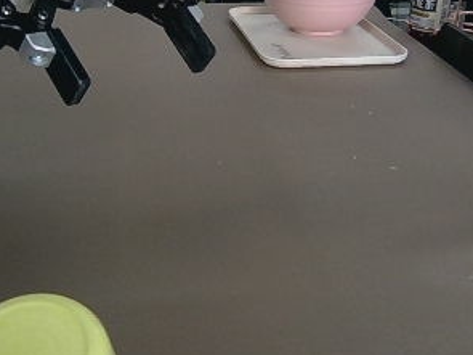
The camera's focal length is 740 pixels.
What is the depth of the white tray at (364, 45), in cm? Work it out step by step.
Physical size ≈ 25.9 cm
Edges: (243, 33), (407, 54)
Size in the image = √((407 - 243)² + (54 - 33)²) = 165 px
Depth = focal length × physical size / size in the image = 740 × 25.9 / 165 = 116.2 cm
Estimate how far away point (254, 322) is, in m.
0.52
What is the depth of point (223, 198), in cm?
68.8
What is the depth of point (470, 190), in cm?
70.9
